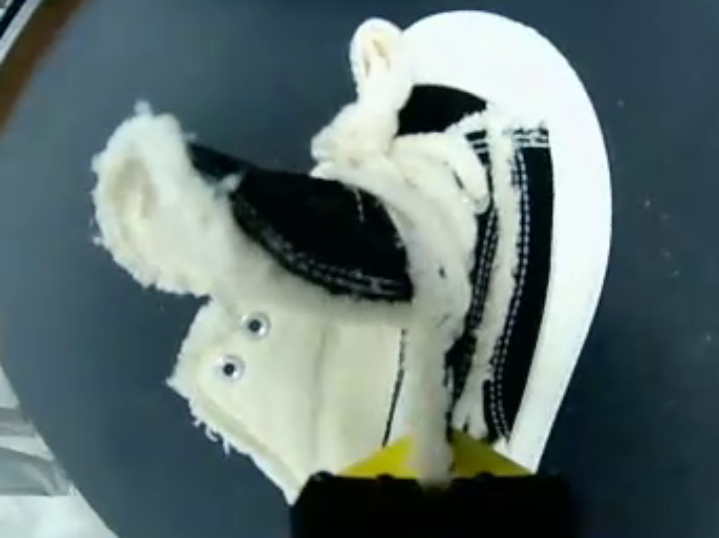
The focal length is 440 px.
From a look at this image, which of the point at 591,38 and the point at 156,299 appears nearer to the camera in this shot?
the point at 591,38

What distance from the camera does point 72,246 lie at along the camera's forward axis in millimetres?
316

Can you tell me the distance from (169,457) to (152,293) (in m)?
0.108

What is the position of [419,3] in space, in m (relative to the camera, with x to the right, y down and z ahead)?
(0.034, -0.177, 0.253)

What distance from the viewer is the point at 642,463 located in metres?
0.169

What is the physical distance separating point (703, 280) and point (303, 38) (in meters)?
0.290

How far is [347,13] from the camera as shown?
0.881 feet

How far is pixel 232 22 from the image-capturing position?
0.997ft

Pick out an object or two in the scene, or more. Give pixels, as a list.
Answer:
- fluffy tongue [160, 196]

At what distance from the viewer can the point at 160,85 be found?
0.315 metres

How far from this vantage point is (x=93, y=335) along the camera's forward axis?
290 millimetres

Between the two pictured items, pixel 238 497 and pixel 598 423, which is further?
pixel 238 497

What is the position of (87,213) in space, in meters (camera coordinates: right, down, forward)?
(-0.230, -0.044, 0.316)

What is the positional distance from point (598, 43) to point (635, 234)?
123mm

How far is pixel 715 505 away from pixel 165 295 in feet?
1.141

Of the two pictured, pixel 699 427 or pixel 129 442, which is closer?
pixel 699 427

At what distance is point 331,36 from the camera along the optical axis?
0.268 metres

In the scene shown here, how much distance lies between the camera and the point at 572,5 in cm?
22.1
